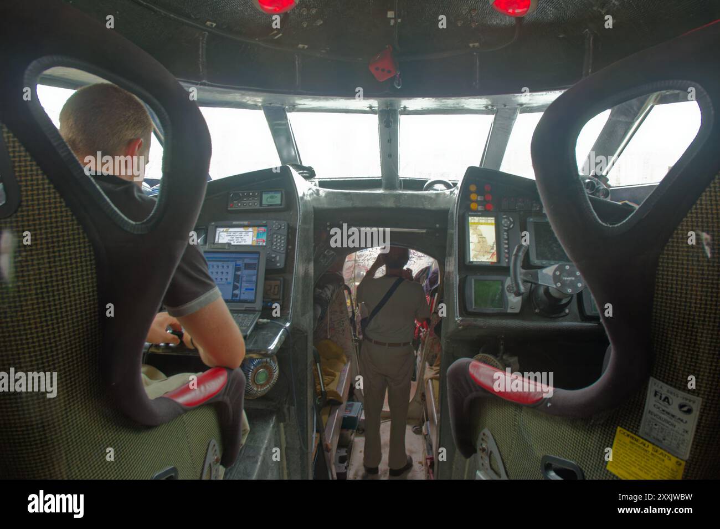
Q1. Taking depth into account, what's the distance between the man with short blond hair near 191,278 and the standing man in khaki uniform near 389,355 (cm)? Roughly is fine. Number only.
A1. 226

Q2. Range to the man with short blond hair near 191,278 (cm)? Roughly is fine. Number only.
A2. 128

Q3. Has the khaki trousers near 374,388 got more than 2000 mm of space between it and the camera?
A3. yes

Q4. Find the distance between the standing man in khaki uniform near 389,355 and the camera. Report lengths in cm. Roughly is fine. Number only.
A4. 335

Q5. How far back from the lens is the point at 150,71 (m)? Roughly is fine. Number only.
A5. 1.00

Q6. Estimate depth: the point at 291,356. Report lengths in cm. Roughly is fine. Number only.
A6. 245

